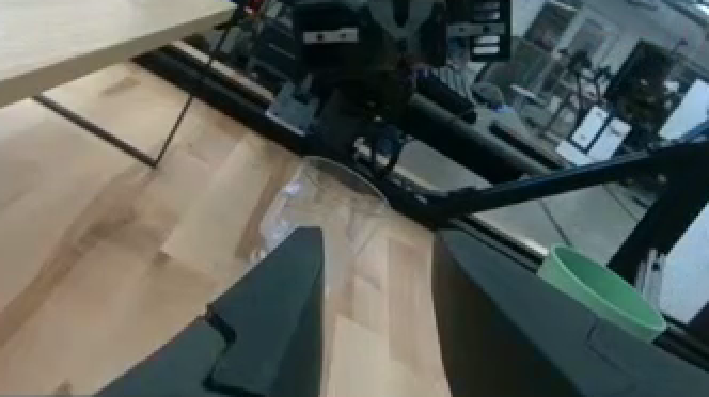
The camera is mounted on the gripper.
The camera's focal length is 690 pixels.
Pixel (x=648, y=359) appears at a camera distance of 2.7 inches.
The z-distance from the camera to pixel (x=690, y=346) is 31.2 inches.
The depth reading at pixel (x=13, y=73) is 8.8 inches.
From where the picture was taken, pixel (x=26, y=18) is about 10.9 inches away.
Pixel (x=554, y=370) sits 2.7 inches from the camera.
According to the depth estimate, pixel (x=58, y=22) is 11.5 inches from the camera.
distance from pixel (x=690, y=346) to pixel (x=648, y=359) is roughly 32.0 inches
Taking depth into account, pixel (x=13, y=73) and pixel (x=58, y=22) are 3.1 inches apart.
